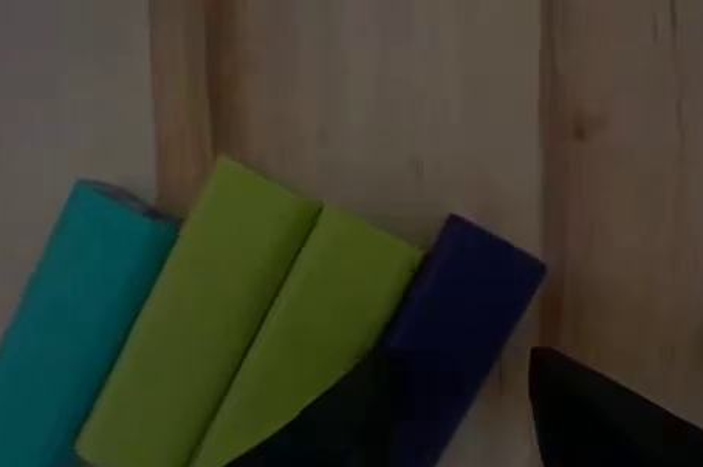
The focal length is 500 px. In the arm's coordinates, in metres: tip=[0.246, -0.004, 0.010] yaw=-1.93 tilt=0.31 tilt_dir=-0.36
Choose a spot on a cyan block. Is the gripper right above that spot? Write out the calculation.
Cyan block: pixel (45, 340)
Where the gripper would land: (464, 370)
Error right in the picture ~ -0.092 m
Error up in the picture ~ 0.006 m
Picture right, in the arm's axes = (cos(yaw), sin(yaw)) = (cos(-1.93), sin(-1.93)) = (-0.352, -0.936)
Picture up, in the arm's axes = (-sin(yaw), cos(yaw)) = (0.936, -0.352)
Move = error right * picture right + error up * picture up = -0.092 * (-0.352, -0.936) + 0.006 * (0.936, -0.352) = (0.038, 0.084) m
Target = tip + move = (0.246, -0.004) + (0.038, 0.084) = (0.284, 0.080) m
Distance to move = sqrt(0.038**2 + 0.084**2) = 0.092 m
Lined up (within 0.02 m)? 0.092 >= 0.02, so no
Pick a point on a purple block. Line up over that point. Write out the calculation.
Purple block: pixel (452, 316)
Where the gripper would land: (464, 370)
Error right in the picture ~ -0.003 m
Error up in the picture ~ 0.012 m
Picture right, in the arm's axes = (cos(yaw), sin(yaw)) = (cos(-1.93), sin(-1.93)) = (-0.352, -0.936)
Picture up, in the arm's axes = (-sin(yaw), cos(yaw)) = (0.936, -0.352)
Move = error right * picture right + error up * picture up = -0.003 * (-0.352, -0.936) + 0.012 * (0.936, -0.352) = (0.012, -0.001) m
Target = tip + move = (0.246, -0.004) + (0.012, -0.001) = (0.258, -0.005) m
Distance to move = sqrt(0.012**2 + (-0.001)**2) = 0.012 m
Lined up to begin with (within 0.02 m)? 0.012 < 0.02, so yes
